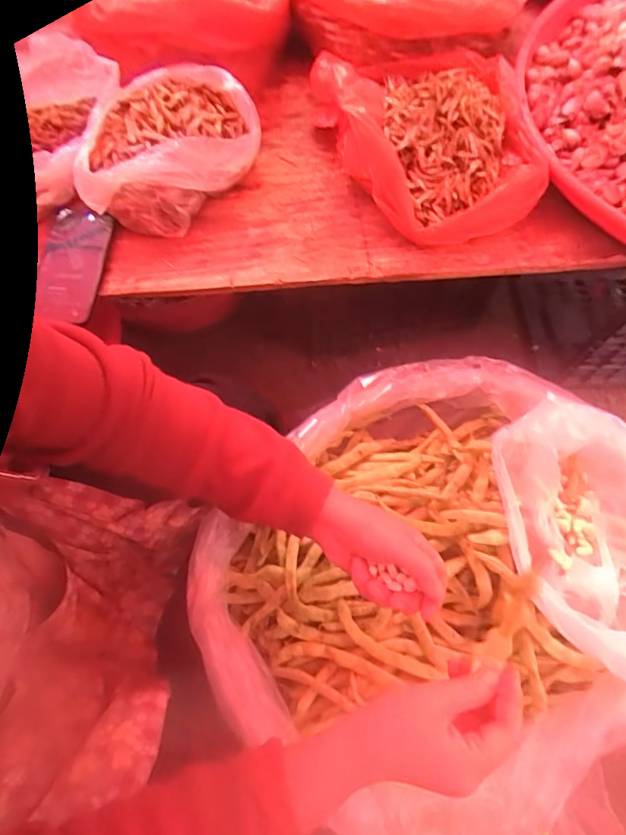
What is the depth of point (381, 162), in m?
0.59
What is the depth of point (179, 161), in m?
0.60
